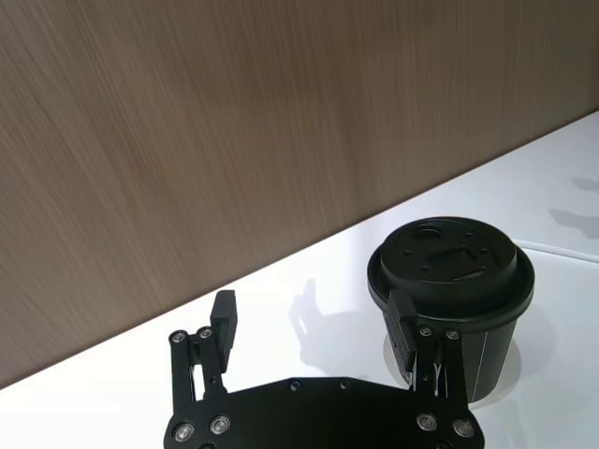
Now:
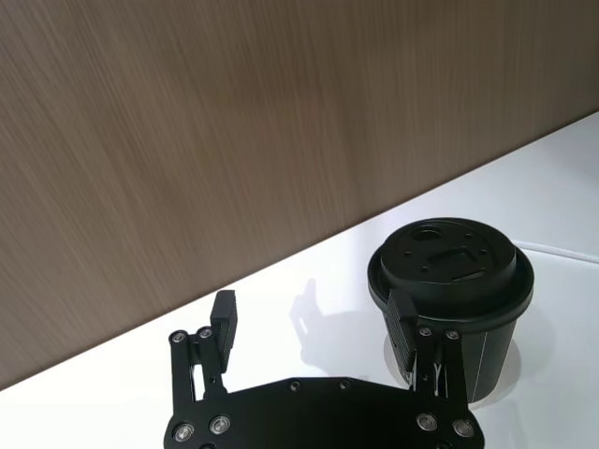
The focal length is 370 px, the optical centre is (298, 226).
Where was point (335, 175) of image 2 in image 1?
[335, 174]
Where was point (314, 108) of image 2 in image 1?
[314, 106]
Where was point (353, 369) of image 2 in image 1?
[353, 369]
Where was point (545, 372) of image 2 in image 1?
[545, 372]
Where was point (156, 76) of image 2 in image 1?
[155, 74]
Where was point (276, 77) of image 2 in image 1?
[275, 75]
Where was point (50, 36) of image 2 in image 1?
[47, 34]
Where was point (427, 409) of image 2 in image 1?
on the gripper
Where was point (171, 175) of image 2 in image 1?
[170, 174]
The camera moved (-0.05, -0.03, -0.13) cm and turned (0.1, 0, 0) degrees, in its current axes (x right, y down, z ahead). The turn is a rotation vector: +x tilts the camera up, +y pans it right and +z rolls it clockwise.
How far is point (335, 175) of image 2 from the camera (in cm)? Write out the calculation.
Match in image 1: (335, 174)
Lens distortion: small
Without the rotation = (335, 174) rotated by (-0.1, 0, 0) degrees = (335, 175)
Disparity in x = 335 - 335 = 0 px, too small to triangulate
Depth ~ 42.1 cm
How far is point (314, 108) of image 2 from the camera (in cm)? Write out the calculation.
Match in image 1: (314, 106)
Lens distortion: small
Without the rotation = (314, 106) rotated by (-0.1, 0, 0) degrees = (314, 107)
Disparity in y = 107 - 108 = -1 px, too small to triangulate
Depth ~ 37.7 cm
